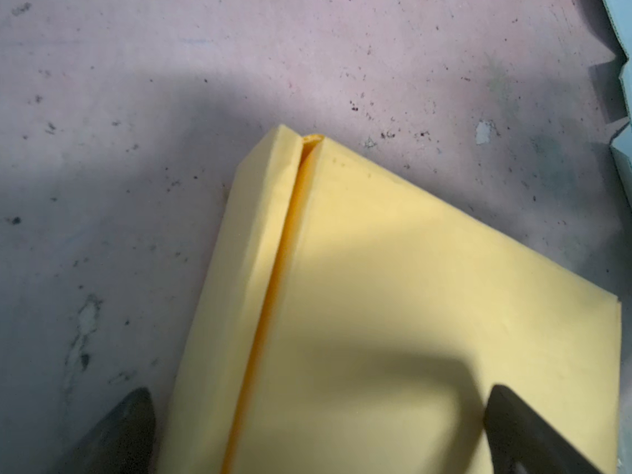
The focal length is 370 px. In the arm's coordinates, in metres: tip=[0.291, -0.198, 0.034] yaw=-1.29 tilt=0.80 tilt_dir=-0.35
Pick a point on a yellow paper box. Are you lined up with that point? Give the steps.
Yellow paper box: at (374, 286)
Where the gripper would land, going straight down: (313, 405)
Offset right in the picture: about 0.006 m
Offset up in the picture: about 0.028 m
Picture right, in the arm's axes = (cos(yaw), sin(yaw)) = (cos(-1.29), sin(-1.29)) = (0.277, -0.961)
Picture up, in the arm's axes = (-sin(yaw), cos(yaw)) = (0.961, 0.277)
Move = offset right * picture right + offset up * picture up = 0.006 * (0.277, -0.961) + 0.028 * (0.961, 0.277) = (0.029, 0.002) m
New position = tip + move = (0.291, -0.198) + (0.029, 0.002) = (0.320, -0.196) m
Distance to move = sqrt(0.029^2 + 0.002^2) = 0.029 m
Lined up (within 0.02 m)? 0.029 >= 0.02, so no
